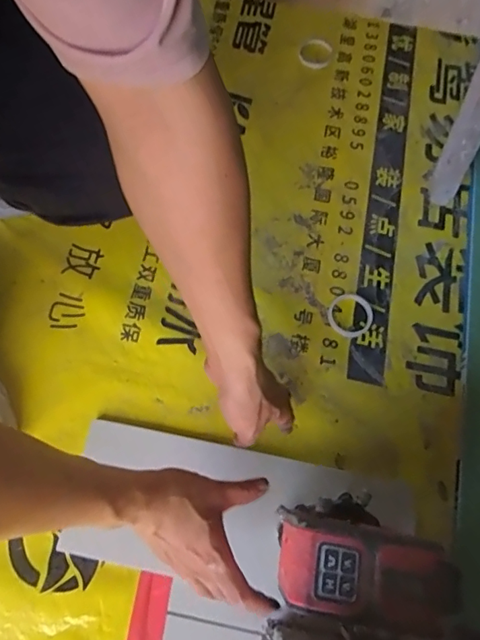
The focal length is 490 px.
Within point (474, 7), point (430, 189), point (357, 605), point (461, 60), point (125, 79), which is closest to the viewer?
point (125, 79)

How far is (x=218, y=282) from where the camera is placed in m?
0.388

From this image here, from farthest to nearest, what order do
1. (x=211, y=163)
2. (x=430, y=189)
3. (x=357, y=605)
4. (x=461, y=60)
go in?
(x=461, y=60) → (x=430, y=189) → (x=357, y=605) → (x=211, y=163)

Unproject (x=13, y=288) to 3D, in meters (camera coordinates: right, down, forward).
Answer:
(-0.311, -0.044, 0.664)

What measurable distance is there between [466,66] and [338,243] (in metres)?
0.382

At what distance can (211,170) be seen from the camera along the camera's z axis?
1.077ft

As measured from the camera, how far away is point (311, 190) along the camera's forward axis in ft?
2.380

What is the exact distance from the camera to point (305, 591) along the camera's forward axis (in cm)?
36.5

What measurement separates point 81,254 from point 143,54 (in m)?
0.446

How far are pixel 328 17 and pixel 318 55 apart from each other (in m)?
0.081

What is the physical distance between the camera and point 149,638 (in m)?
0.548

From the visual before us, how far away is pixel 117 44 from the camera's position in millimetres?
266

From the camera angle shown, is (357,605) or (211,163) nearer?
(211,163)

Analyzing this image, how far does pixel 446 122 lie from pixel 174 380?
564mm

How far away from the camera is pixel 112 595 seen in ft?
1.820

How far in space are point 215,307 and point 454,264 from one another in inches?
17.23

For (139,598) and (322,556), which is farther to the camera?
(139,598)

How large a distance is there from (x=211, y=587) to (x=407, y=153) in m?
0.639

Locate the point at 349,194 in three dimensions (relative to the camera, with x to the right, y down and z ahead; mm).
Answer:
(159, -184, 724)

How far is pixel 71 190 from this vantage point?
0.408 m

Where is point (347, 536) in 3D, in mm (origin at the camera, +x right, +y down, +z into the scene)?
(80, 163, 382)

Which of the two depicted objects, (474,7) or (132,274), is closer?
(474,7)

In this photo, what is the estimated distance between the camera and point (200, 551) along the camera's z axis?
427 mm
